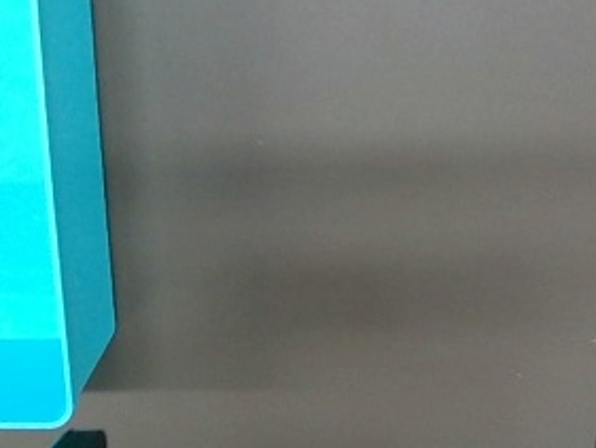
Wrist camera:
Estimate the camera's range to the teal bin seen at (81, 151). (Unit: cm) Round it. Answer in JSON. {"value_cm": 52}
Estimate the camera's range to the surface at (64, 102). (Unit: cm) Round it. Answer in JSON. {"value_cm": 49}
Estimate the camera's range to the surface at (164, 262). (Unit: cm) Round it. Answer in JSON. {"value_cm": 58}
Estimate the camera's range to the surface at (77, 11). (Unit: cm) Round it. Answer in JSON. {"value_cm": 51}
